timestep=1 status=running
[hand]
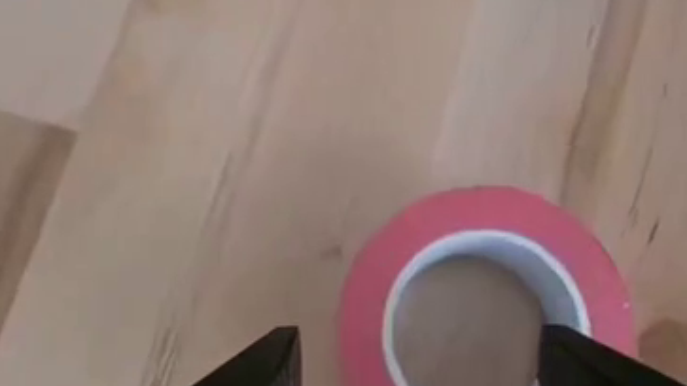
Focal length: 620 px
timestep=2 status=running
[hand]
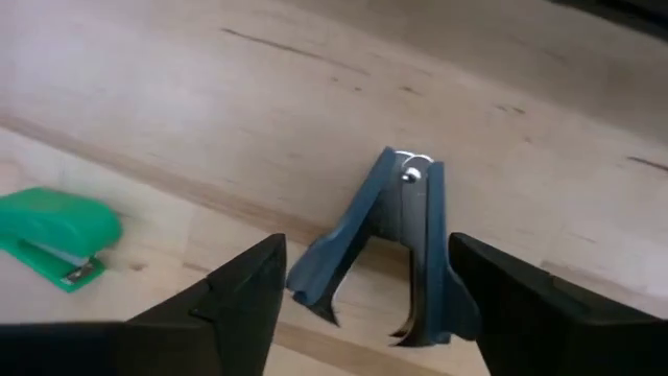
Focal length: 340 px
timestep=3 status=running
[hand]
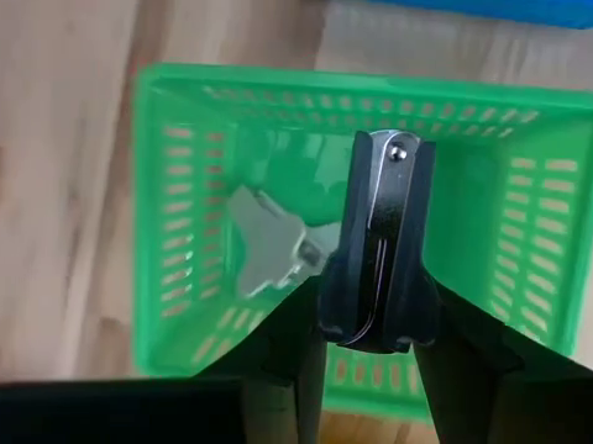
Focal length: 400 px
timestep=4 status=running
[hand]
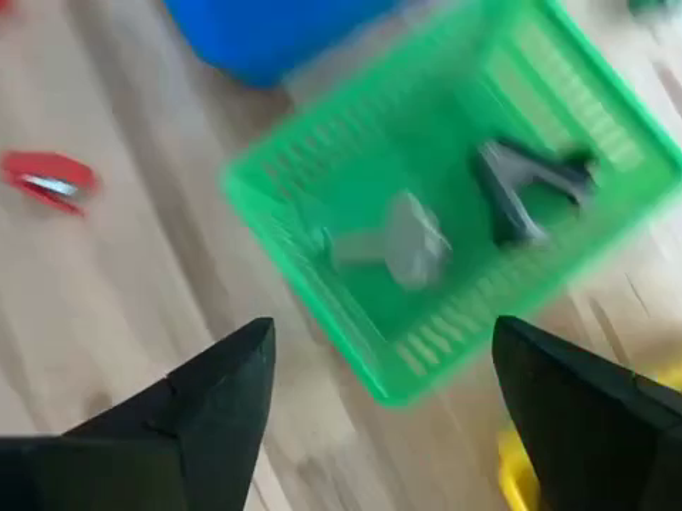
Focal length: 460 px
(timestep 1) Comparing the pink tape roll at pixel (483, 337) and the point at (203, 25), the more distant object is the point at (203, 25).
